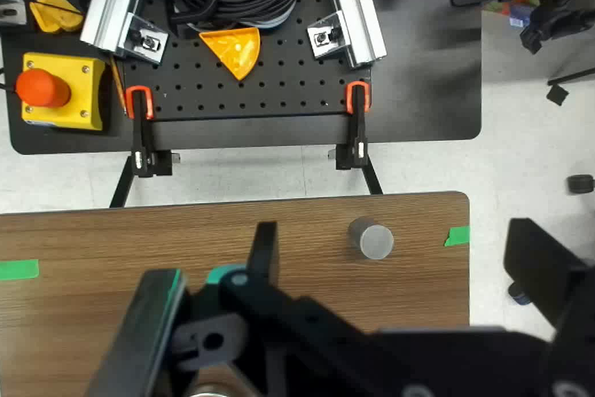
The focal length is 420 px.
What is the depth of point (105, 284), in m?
0.54
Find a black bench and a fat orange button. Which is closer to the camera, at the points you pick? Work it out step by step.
Black bench: at (427, 99), depth ≈ 56.6 cm
Fat orange button: at (42, 88), depth ≈ 41.5 cm
Compare the depths: 41.5 < 56.6
Closer to the camera: fat orange button
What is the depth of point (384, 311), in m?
0.59
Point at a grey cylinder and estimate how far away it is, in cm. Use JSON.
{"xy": [373, 239], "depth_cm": 51.7}
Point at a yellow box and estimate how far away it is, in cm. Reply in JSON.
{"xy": [82, 92], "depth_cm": 46.2}
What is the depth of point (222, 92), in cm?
52.3
